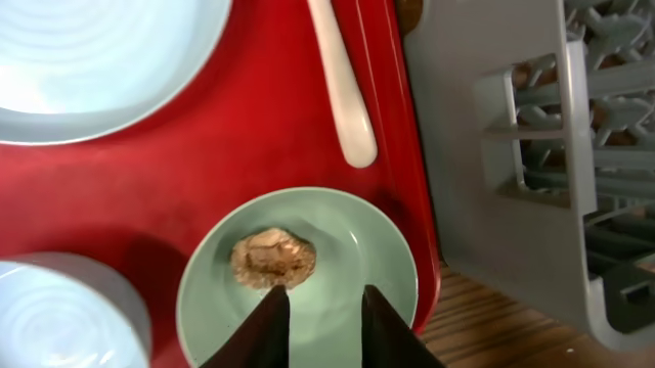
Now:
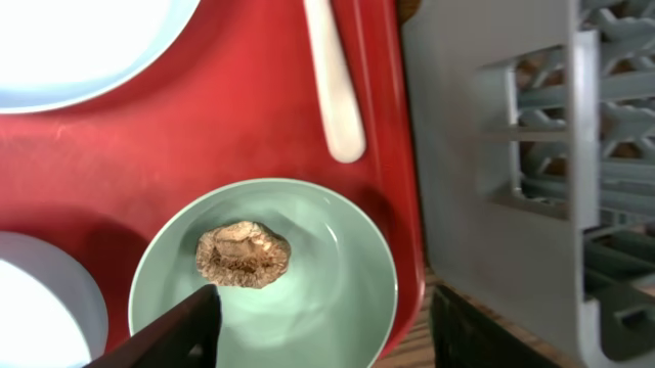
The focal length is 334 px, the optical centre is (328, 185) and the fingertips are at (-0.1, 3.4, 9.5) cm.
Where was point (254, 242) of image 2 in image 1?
[283, 246]
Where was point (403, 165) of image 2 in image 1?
[414, 166]
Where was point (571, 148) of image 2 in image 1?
[568, 144]
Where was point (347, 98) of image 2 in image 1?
[357, 108]
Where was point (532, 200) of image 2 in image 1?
[536, 192]
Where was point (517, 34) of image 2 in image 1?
[512, 44]
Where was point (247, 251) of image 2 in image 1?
[276, 256]
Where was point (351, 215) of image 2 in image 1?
[371, 216]
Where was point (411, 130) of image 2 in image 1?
[418, 133]
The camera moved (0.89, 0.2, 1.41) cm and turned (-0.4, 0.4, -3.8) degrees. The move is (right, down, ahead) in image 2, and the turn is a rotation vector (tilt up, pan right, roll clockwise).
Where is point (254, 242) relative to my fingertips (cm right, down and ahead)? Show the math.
Match in image 1: (283, 246)
Lens distortion: small
With the camera's turn undone = (283, 246) rotated by (0.4, -0.4, 3.8) degrees = (277, 240)
Parallax in x = 277 − 254 = 23 px
Pixels from centre = 277 − 328 = -51 px
Depth = (focal length × move right − pixels from centre × move ahead) / parallax = (334 × 0.89 − (-51) × 1.41) / 23 = (297.26 − (-71.91)) / 23 = 369.17 / 23 = 16.1 cm
Right of the camera = (x − centre x) × depth / focal length = (254 − 328) × 16.1 / 334 = -3.6 cm
Down from the camera = (y − centre y) × depth / focal length = (242 − 185) × 16.1 / 334 = 2.7 cm
From the fingertips = (right, down, depth) − fingertips = (-3.6, 2.7, 16.1) − (-0.1, 3.4, 9.5) = (-3.5, -0.7, 6.6) cm
Between the fingers? no
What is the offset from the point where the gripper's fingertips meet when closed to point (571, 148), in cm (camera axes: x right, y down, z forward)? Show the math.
Match in image 1: (568, 144)
Lens distortion: small
With the camera's turn undone = (568, 144) rotated by (0.4, -0.4, 3.8) degrees = (567, 158)
Parallax in y = 158 − 148 = 10 px
Pixels from centre = 158 − 185 = -27 px
Depth = (focal length × move down − pixels from centre × move ahead) / parallax = (334 × 0.2 − (-27) × 1.41) / 10 = (66.8 − (-38.07)) / 10 = 104.87 / 10 = 10.5 cm
Right of the camera ≈ 7.8 cm
Down from the camera ≈ -1.2 cm
From the fingertips = (right, down, depth) − fingertips = (7.8, -1.2, 10.5) − (-0.1, 3.4, 9.5) = (7.9, -4.6, 1.0) cm
Between the fingers? no
